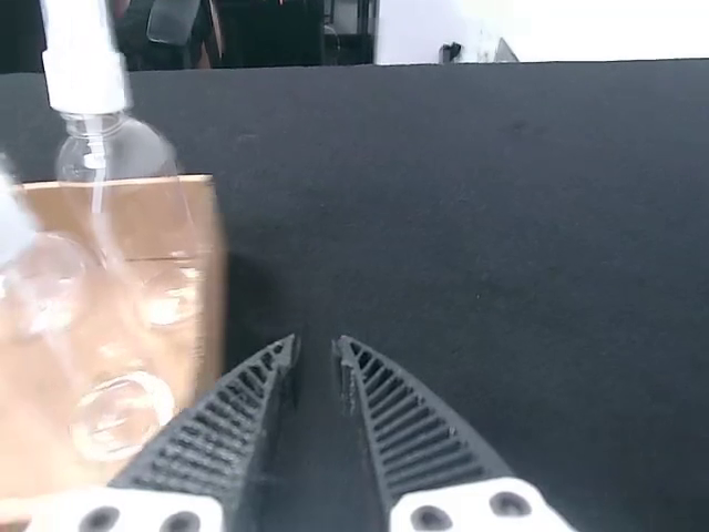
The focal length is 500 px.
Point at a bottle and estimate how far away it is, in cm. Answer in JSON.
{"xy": [112, 152], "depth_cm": 18.5}
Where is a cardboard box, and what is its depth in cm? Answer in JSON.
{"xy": [40, 462], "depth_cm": 19.8}
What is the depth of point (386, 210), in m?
0.301
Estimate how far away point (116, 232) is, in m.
0.214
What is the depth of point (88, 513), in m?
0.074
